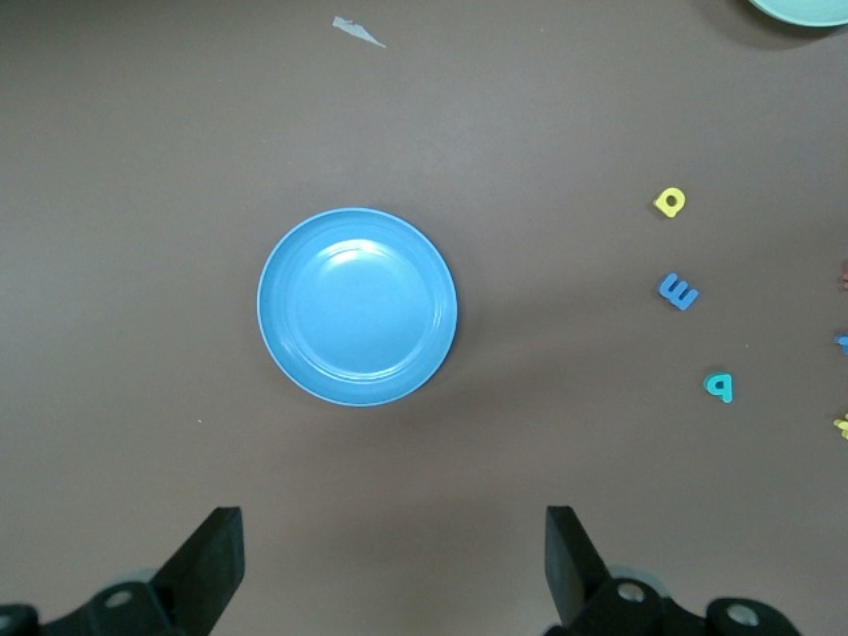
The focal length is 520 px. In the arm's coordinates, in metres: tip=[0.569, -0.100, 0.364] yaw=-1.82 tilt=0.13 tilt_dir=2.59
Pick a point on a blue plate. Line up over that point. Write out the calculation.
Blue plate: pixel (358, 294)
Going straight down, the gripper lands at: (431, 309)
Offset right in the picture ≈ -0.074 m
Offset up in the picture ≈ 0.016 m
Picture right, in the arm's axes = (cos(yaw), sin(yaw)) = (cos(-1.82), sin(-1.82)) = (-0.247, -0.969)
Picture up, in the arm's axes = (-sin(yaw), cos(yaw)) = (0.969, -0.247)
Move = offset right * picture right + offset up * picture up = -0.074 * (-0.247, -0.969) + 0.016 * (0.969, -0.247) = (0.034, 0.068) m
New position = tip + move = (0.569, -0.100) + (0.034, 0.068) = (0.603, -0.032) m
Distance to move = sqrt(0.034^2 + 0.068^2) = 0.076 m
Lined up already (within 0.02 m)? 0.076 >= 0.02, so no
